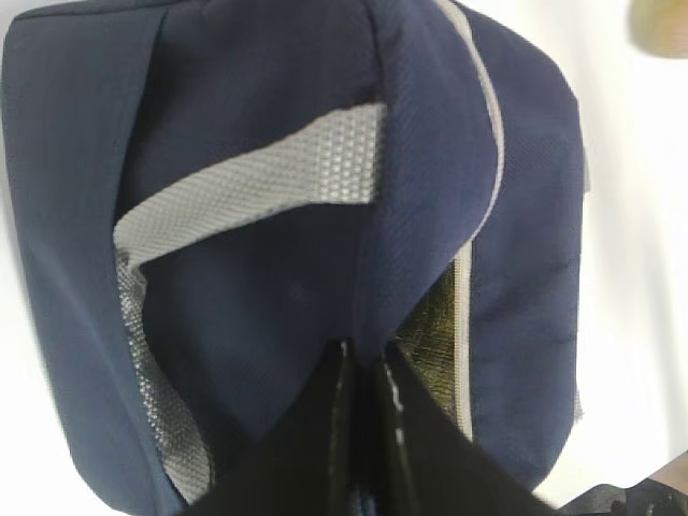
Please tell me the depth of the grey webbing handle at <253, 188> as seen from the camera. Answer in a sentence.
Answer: The range from the camera to the grey webbing handle at <253, 188> is 11.1 cm.
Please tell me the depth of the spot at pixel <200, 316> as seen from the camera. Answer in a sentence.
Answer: The range from the camera to the spot at pixel <200, 316> is 14.2 cm.
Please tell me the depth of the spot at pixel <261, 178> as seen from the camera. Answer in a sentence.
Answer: The range from the camera to the spot at pixel <261, 178> is 11.0 cm.
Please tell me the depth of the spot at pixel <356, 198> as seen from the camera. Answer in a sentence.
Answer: The range from the camera to the spot at pixel <356, 198> is 10.1 cm.
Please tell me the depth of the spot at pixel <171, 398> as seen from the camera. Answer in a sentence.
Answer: The range from the camera to the spot at pixel <171, 398> is 15.2 cm.
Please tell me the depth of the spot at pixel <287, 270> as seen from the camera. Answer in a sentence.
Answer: The range from the camera to the spot at pixel <287, 270> is 12.7 cm.
